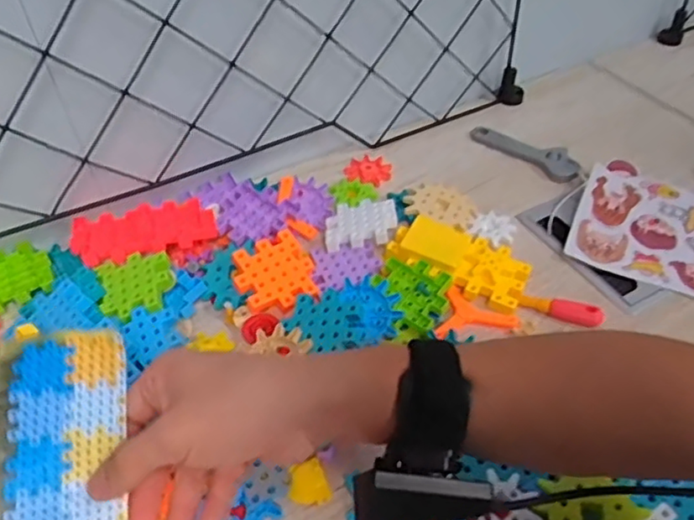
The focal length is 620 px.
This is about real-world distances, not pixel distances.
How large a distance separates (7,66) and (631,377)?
1.642 ft

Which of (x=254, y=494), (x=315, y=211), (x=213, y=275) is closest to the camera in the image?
(x=254, y=494)

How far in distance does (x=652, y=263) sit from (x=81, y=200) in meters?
0.549

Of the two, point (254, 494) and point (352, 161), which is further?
point (352, 161)

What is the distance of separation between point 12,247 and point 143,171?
0.143 meters

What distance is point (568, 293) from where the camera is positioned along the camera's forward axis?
563 millimetres

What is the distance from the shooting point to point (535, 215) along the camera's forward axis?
63.1 centimetres

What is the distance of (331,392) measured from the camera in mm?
311

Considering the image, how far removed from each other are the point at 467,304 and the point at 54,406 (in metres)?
0.334

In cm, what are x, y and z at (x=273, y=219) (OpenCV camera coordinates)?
(-7.2, -4.0, 62.0)

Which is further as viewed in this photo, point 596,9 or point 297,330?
point 596,9

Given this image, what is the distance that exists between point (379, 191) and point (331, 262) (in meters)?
0.121

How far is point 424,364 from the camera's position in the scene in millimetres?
319

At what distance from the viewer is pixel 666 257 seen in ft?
1.921

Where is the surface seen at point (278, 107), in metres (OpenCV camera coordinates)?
(-0.070, -0.156, 0.643)

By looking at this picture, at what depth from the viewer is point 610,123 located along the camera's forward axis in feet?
2.647

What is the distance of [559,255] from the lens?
1.946 feet

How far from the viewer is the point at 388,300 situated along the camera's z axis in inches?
20.70

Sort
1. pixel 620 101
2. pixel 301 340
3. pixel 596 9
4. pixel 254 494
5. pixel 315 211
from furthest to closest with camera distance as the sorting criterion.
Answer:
1. pixel 596 9
2. pixel 620 101
3. pixel 315 211
4. pixel 301 340
5. pixel 254 494

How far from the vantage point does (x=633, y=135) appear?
31.33 inches

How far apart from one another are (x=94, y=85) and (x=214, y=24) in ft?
0.385

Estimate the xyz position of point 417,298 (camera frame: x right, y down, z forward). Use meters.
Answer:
(0.062, 0.034, 0.545)

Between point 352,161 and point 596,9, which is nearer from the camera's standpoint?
point 352,161
